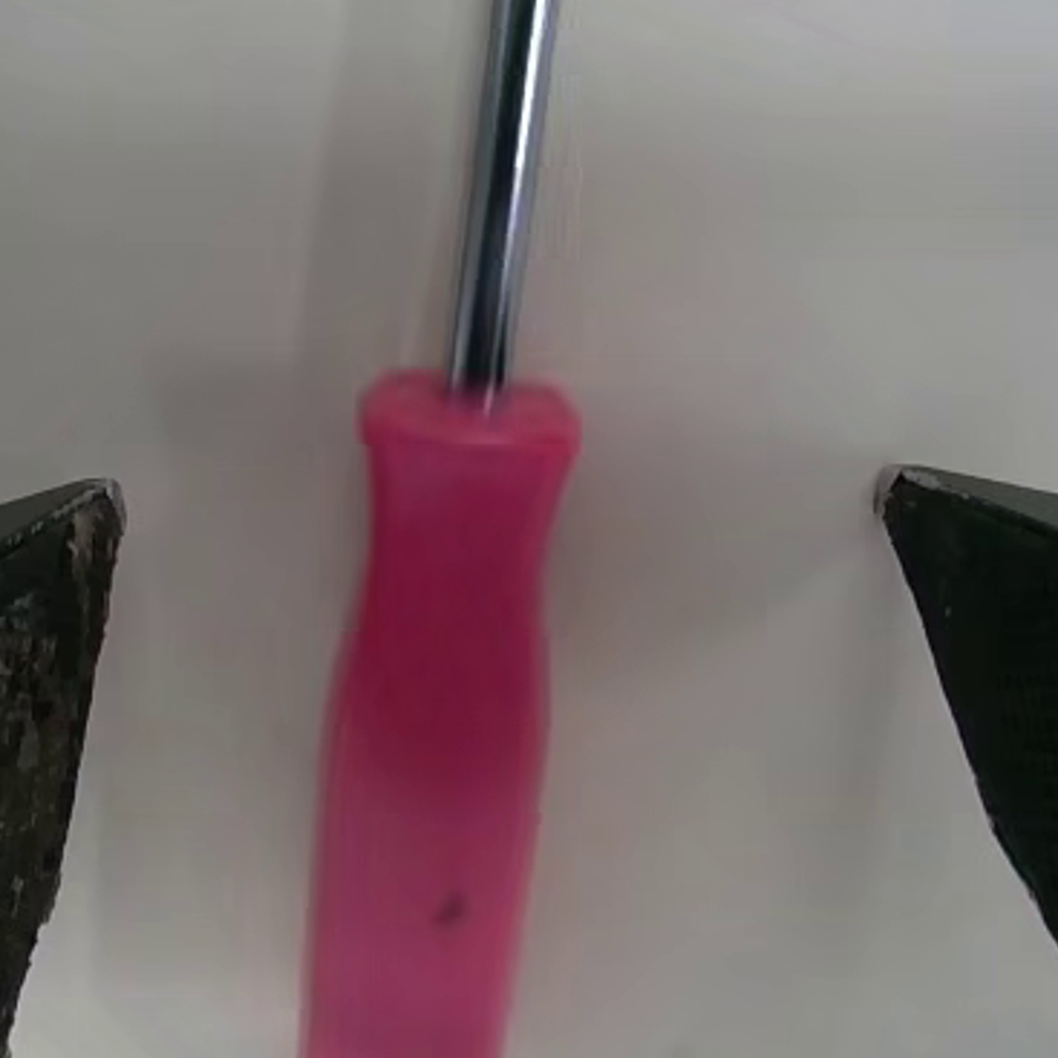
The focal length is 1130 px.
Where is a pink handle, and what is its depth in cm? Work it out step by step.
Pixel: (439, 687)
Edges: (329, 727), (544, 750)
Size in the image = √((544 − 329)² + (750 − 727)²) = 216 px
True size ≈ 1.9 cm
Depth = focal length × true size / size in the image = 1130 × 1.9 / 216 = 9.9 cm
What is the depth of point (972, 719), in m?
0.088
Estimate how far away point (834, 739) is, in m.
0.102
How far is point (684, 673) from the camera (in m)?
0.102
